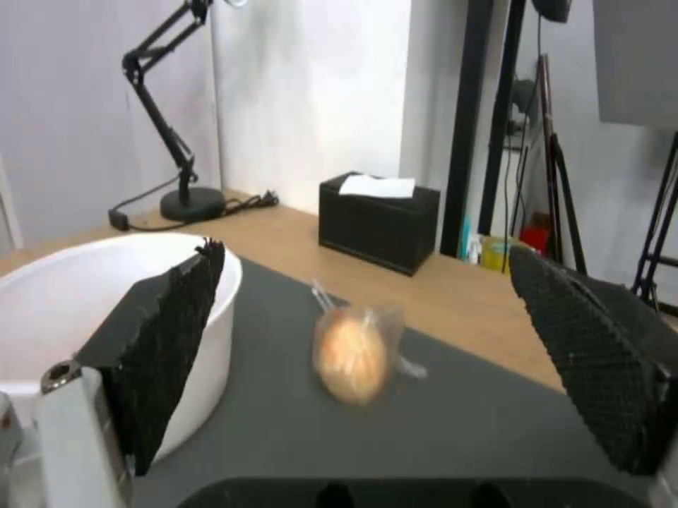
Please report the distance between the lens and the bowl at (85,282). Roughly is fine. approx. 0.39 m
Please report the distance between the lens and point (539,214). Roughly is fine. approx. 2.38 m
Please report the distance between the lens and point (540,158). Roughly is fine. approx. 2.28 m
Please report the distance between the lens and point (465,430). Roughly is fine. approx. 0.34 m
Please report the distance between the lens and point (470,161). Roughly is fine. approx. 0.76 m
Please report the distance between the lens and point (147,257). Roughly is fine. approx. 0.43 m
